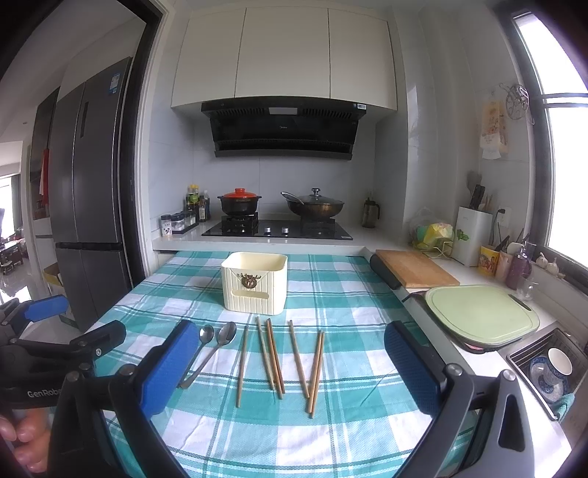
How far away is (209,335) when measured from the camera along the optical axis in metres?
0.457

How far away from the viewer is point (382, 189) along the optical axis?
4.203 ft

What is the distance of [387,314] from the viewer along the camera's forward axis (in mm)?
571

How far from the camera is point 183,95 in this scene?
92.1 cm

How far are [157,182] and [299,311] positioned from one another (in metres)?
0.964

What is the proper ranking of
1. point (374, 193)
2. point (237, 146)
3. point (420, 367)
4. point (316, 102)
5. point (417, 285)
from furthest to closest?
point (374, 193) > point (237, 146) > point (316, 102) > point (417, 285) > point (420, 367)

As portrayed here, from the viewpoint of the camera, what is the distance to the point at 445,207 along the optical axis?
2.930 feet

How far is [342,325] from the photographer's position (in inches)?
21.03

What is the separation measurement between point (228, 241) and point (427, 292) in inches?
32.50

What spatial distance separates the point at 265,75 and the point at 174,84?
53.6cm

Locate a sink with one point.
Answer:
[551, 367]

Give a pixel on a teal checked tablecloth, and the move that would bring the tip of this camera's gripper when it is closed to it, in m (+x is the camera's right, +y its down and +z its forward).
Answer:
(349, 422), offset (0.093, 0.228, 0.145)

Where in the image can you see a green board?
(481, 316)

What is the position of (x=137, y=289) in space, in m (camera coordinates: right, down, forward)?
(-0.517, 0.118, 0.636)

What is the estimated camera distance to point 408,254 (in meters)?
0.822

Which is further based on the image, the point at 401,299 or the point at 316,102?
the point at 316,102

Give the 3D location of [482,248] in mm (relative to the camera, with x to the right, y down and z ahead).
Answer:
(821, -26, 705)

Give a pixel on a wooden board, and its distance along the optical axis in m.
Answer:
(415, 272), 0.655 m

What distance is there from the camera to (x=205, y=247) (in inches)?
39.16

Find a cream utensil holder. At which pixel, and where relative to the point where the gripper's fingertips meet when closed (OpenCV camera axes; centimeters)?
[254,282], offset (-8.9, 3.1, 41.3)

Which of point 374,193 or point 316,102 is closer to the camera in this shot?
point 316,102

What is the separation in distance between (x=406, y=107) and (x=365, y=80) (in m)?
0.274
